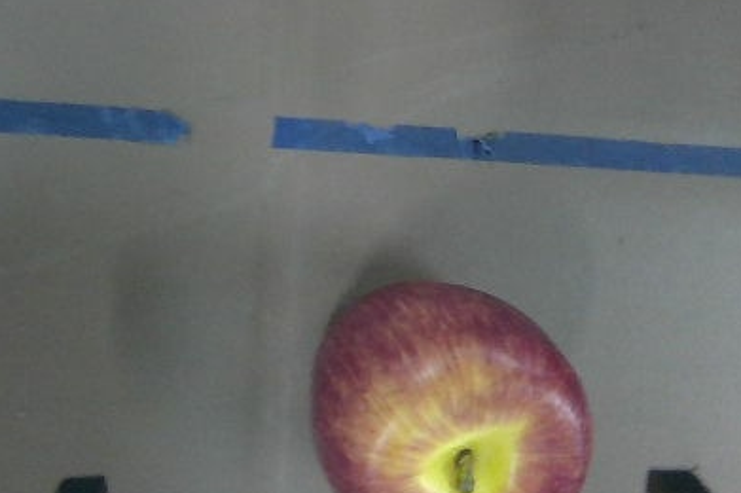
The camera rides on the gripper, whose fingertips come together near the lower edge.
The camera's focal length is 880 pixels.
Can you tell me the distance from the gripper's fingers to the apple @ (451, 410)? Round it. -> approx. 0.07 metres
